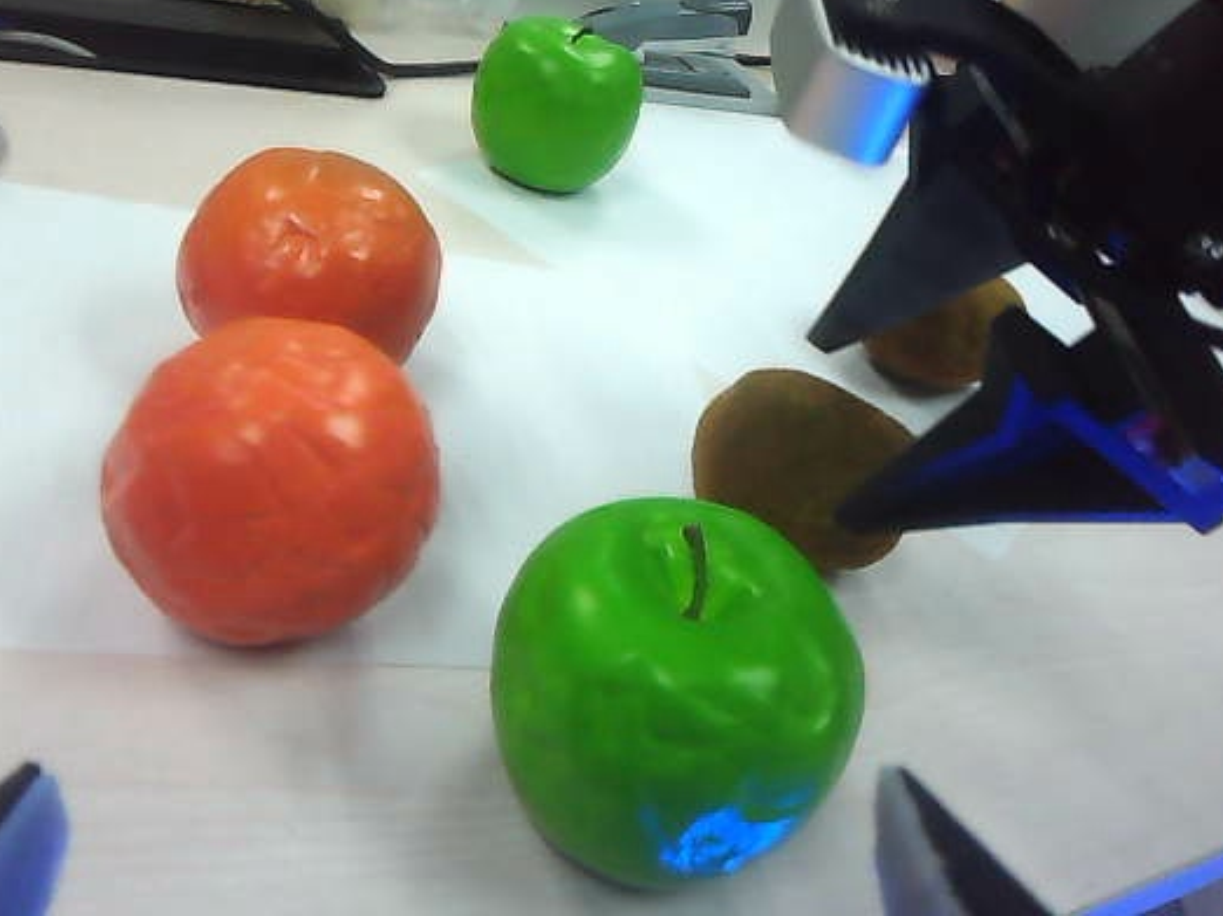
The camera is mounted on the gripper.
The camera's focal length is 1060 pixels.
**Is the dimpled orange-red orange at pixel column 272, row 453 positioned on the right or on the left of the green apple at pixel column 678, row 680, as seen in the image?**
Left

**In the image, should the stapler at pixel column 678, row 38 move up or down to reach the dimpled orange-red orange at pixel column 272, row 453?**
Down

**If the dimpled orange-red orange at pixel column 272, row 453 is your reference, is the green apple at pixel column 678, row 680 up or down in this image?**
Down

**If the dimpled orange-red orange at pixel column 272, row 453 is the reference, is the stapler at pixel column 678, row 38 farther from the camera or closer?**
Farther

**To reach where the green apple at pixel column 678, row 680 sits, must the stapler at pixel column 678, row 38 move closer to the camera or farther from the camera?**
Closer

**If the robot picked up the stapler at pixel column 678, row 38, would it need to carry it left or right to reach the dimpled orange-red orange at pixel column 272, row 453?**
Left

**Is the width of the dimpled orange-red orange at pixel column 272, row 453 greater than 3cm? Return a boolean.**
True

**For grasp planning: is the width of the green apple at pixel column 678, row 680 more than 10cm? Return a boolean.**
False

